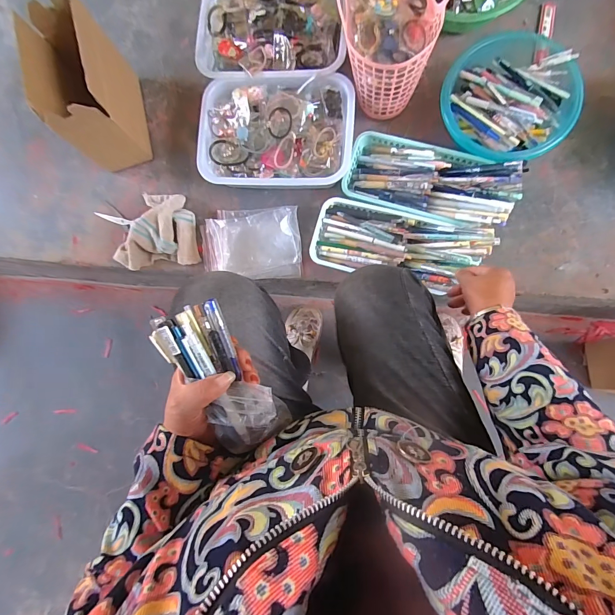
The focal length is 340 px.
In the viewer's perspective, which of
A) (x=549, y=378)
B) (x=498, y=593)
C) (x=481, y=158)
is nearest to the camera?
(x=498, y=593)

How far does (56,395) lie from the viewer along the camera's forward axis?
94.2 cm

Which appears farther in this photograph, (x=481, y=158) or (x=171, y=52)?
(x=171, y=52)

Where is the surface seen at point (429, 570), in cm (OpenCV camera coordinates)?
(4.9, 10.7, 12.8)

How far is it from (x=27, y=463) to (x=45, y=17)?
976 millimetres

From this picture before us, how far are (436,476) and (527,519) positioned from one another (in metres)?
0.051

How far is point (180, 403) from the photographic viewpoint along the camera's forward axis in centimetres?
31.8

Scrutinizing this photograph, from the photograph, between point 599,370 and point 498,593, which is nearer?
point 498,593

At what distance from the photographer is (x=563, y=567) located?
148 millimetres

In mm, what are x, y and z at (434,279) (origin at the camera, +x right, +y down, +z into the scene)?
(220, -44, 597)

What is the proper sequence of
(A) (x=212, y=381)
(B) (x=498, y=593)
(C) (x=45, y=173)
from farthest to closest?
(C) (x=45, y=173), (A) (x=212, y=381), (B) (x=498, y=593)

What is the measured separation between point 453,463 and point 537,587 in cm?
11.3

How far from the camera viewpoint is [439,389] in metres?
0.392

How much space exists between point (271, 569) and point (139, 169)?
83.7 cm

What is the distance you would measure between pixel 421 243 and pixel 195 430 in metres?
0.489

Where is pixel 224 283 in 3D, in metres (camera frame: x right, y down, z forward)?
(-0.097, -0.025, 0.413)

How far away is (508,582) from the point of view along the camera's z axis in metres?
0.112

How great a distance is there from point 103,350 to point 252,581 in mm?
984

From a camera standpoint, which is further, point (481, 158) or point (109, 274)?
point (109, 274)

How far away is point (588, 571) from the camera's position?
0.476ft

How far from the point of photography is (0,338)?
3.292ft

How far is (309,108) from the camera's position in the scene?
26.65 inches

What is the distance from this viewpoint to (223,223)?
2.350 feet
